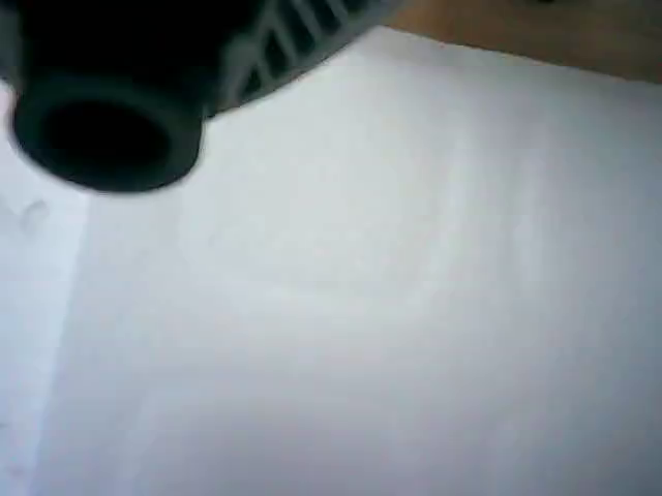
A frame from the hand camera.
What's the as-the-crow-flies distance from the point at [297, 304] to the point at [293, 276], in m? Roughly 0.014 m.
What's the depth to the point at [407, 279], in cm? Close to 22.9 cm.
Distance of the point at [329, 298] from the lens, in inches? 8.9 in from the camera.
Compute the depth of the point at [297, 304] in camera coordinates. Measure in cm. The depth is 22.7 cm.
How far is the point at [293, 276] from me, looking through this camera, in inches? Around 8.8 in.
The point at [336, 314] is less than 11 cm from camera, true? no
